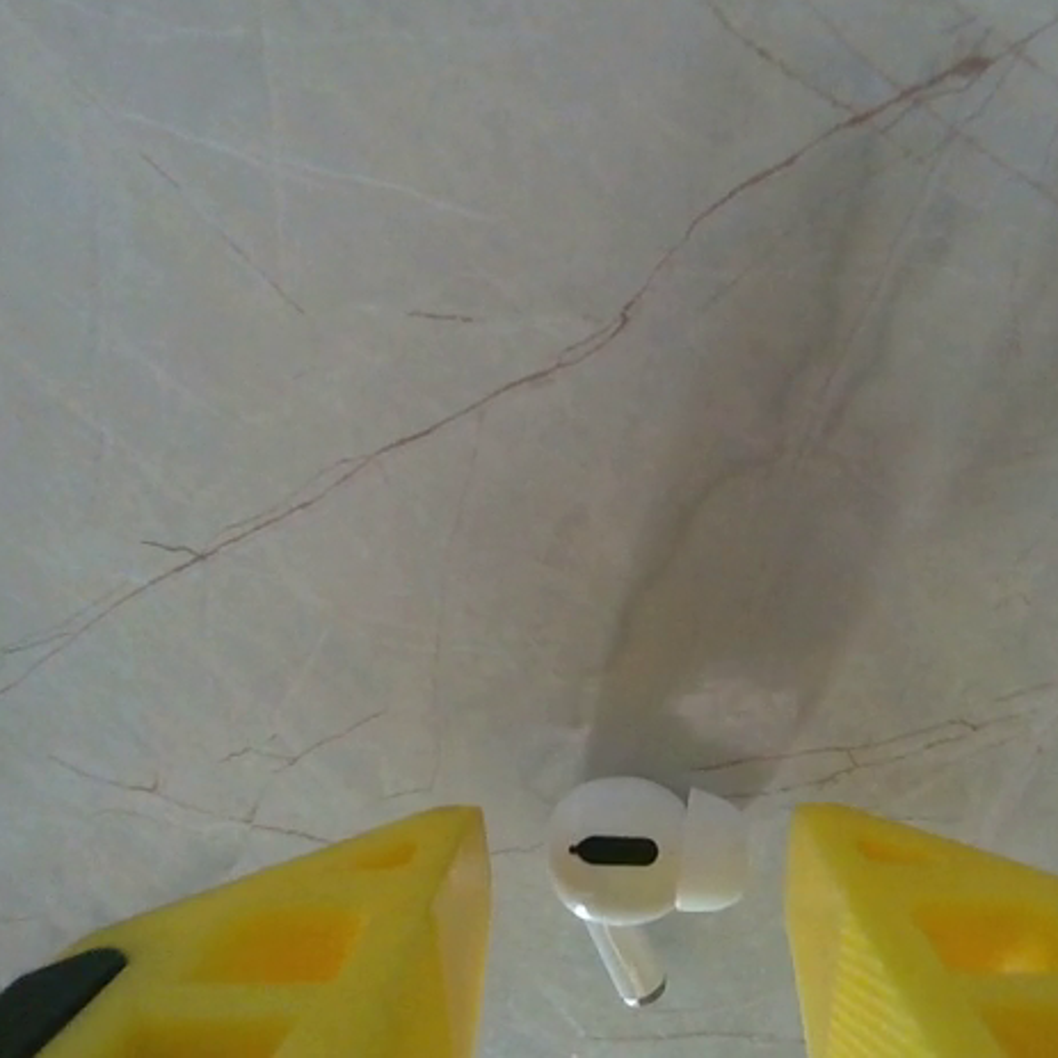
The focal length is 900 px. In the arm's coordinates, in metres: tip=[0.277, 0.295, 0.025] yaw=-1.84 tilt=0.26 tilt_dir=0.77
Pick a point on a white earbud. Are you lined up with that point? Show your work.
White earbud: pixel (638, 858)
Spot straight below the gripper: (637, 840)
Gap right in the image: about 0.000 m
Gap up in the image: about -0.001 m
Image right, in the arm's axes = (cos(yaw), sin(yaw)) = (cos(-1.84), sin(-1.84)) = (-0.266, -0.964)
Image up, in the arm's axes = (-sin(yaw), cos(yaw)) = (0.964, -0.266)
Move = gap right * image right + gap up * image up = 0.000 * (-0.266, -0.964) + (-0.001) * (0.964, -0.266) = (-0.001, 0.000) m
Target = tip + move = (0.277, 0.295) + (-0.001, 0.000) = (0.276, 0.295) m
Distance to move = sqrt((-0.001)^2 + 0.000^2) = 0.001 m
Lined up (within 0.02 m)? 0.001 < 0.02, so yes
